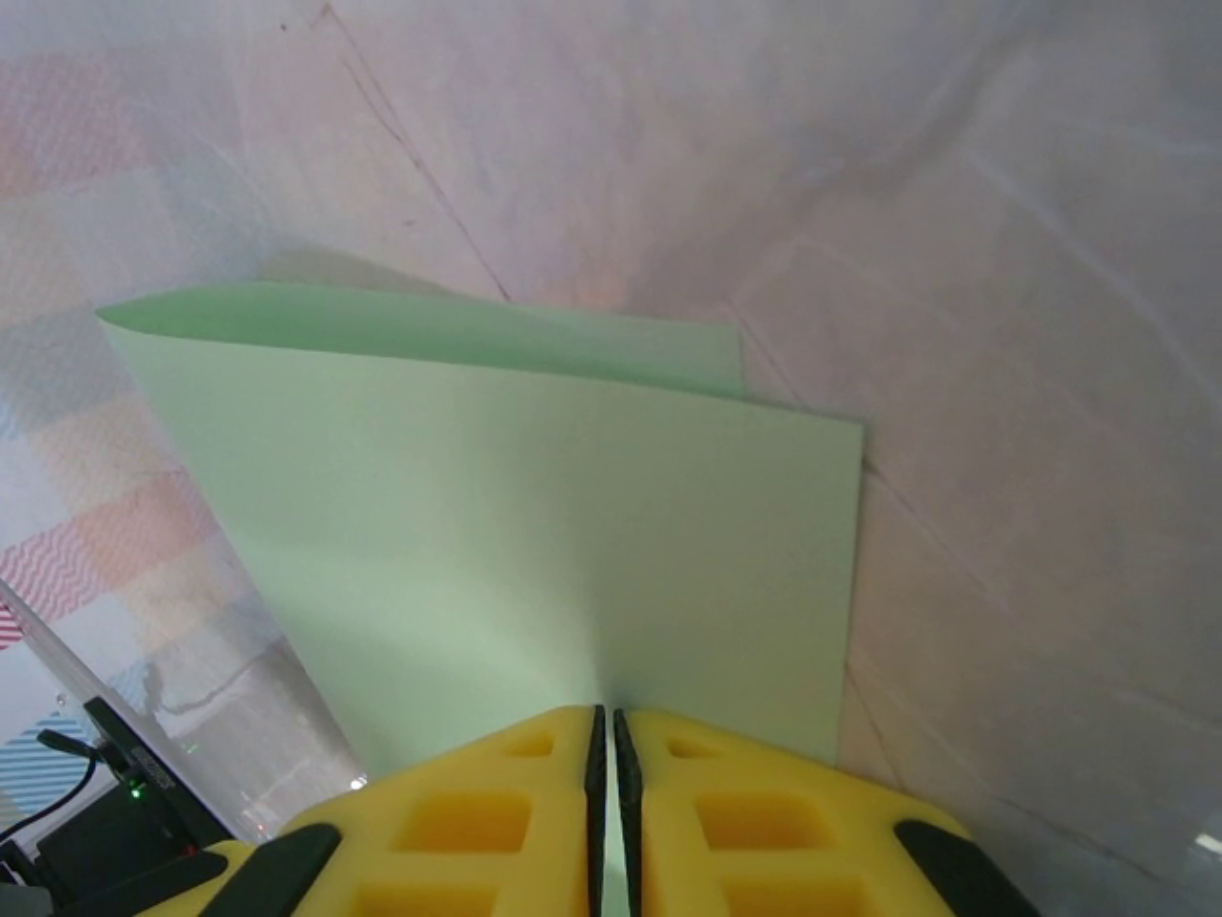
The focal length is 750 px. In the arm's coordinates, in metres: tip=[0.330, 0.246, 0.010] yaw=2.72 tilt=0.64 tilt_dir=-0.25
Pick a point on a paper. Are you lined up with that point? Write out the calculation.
Paper: at (482, 545)
Going straight down, the gripper lands at: (623, 733)
Gap right in the image ≈ -0.019 m
Gap up in the image ≈ 0.023 m
Image right, in the arm's axes = (cos(yaw), sin(yaw)) = (cos(2.72), sin(2.72)) = (-0.912, 0.409)
Image up, in the arm's axes = (-sin(yaw), cos(yaw)) = (-0.409, -0.912)
Move = gap right * image right + gap up * image up = -0.019 * (-0.912, 0.409) + 0.023 * (-0.409, -0.912) = (0.008, -0.029) m
Goal = tip + move = (0.330, 0.246) + (0.008, -0.029) = (0.338, 0.217) m
Distance to move = sqrt(0.008^2 + (-0.029)^2) = 0.030 m
Lined up (within 0.02 m)? 0.030 >= 0.02, so no
